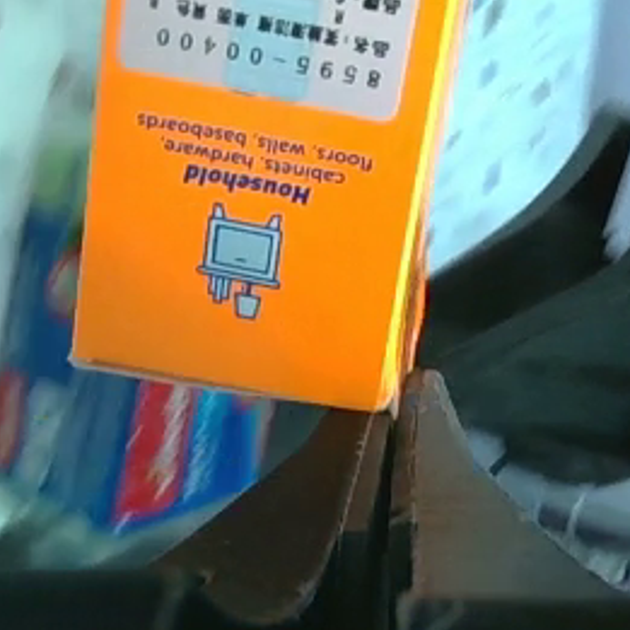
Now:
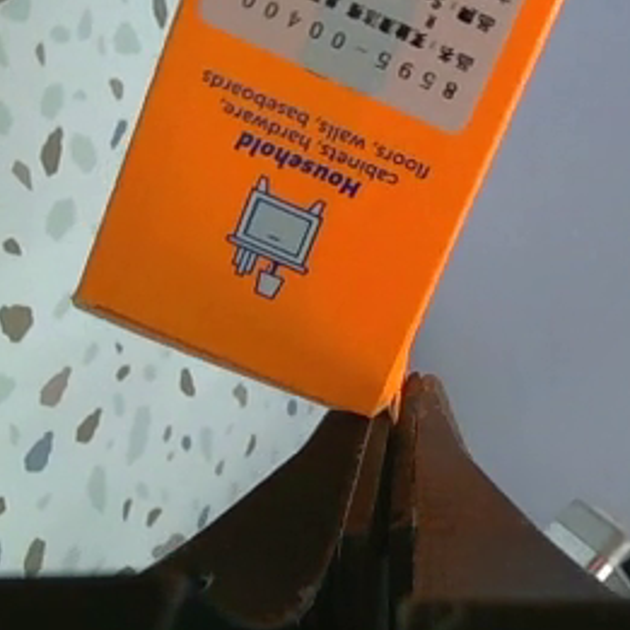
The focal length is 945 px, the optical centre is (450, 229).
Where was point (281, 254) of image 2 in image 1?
moved
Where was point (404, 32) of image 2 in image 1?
moved
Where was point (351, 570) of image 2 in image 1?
on the gripper
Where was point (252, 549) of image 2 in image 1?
on the gripper
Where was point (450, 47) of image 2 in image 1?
moved
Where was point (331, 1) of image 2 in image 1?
moved
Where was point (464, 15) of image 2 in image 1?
moved
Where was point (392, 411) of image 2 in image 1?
on the gripper
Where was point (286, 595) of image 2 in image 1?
on the gripper
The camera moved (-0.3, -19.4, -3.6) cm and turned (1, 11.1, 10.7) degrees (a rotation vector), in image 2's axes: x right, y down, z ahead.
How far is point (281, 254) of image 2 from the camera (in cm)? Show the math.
Same point in image 1: it moved, so can't triangulate
Estimated depth ≈ 11.4 cm
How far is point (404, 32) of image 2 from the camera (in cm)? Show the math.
Same point in image 1: it moved, so can't triangulate
Estimated depth ≈ 10.9 cm
